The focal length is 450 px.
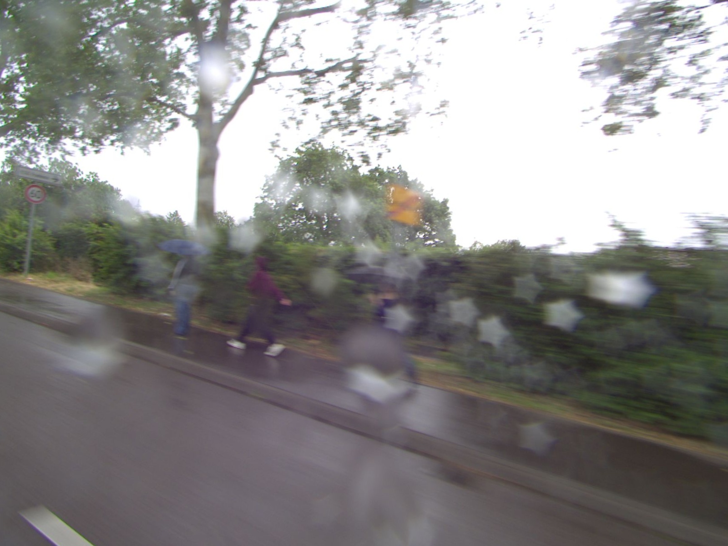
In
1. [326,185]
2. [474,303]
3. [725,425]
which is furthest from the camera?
[326,185]

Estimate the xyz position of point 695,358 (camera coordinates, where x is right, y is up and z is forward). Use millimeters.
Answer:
(3922, -975, 5185)

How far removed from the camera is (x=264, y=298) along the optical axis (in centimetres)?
769

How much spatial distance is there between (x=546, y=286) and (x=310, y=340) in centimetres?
444

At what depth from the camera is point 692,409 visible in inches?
205

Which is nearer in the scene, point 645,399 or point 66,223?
point 645,399

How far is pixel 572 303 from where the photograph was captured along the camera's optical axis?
6570mm

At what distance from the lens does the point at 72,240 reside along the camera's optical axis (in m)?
23.1

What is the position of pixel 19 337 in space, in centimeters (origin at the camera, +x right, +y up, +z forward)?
(-549, -100, 730)

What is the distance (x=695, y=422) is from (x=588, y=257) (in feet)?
8.37

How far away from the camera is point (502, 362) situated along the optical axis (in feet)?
22.4

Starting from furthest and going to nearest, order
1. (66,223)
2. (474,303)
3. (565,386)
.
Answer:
(66,223) → (474,303) → (565,386)

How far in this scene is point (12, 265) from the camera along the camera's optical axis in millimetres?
15606

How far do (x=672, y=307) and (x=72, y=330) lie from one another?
9.59 metres

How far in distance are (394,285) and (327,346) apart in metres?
2.49

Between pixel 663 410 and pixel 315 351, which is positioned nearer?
pixel 663 410

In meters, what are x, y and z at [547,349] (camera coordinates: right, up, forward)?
(2.62, -1.05, 6.29)

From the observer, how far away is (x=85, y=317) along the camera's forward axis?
9395 millimetres

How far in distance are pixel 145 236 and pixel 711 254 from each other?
11721 millimetres

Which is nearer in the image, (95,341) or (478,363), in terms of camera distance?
(478,363)

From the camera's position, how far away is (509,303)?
676 centimetres

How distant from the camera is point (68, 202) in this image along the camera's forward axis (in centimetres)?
2503

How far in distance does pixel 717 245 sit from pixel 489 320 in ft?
10.6
